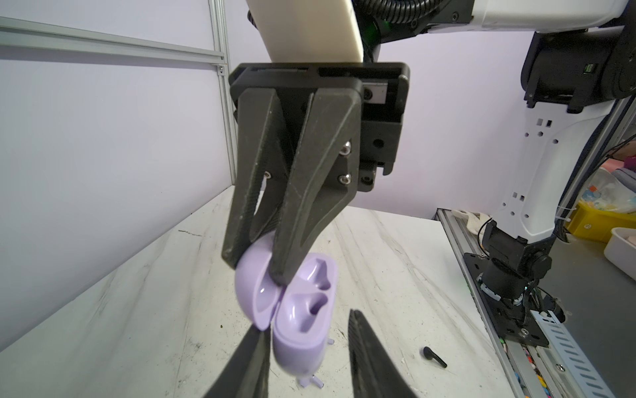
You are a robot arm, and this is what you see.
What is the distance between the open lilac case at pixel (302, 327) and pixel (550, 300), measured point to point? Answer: 60.0 cm
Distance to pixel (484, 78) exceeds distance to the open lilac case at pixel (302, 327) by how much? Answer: 47.8 cm
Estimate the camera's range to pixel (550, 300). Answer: 43.4 cm
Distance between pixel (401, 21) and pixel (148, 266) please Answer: 57.1 cm
